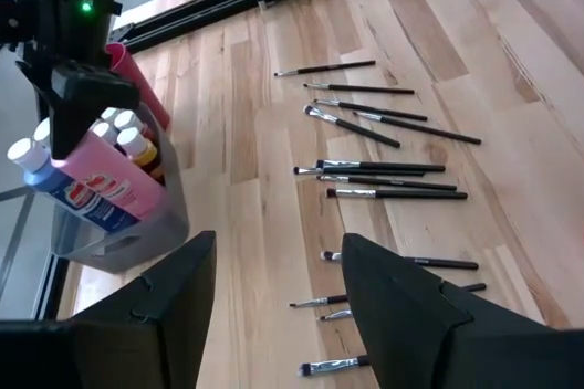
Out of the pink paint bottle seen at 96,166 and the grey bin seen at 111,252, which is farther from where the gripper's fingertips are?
the grey bin
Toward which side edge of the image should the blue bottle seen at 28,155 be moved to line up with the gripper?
right
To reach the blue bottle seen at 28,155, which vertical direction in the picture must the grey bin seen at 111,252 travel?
up
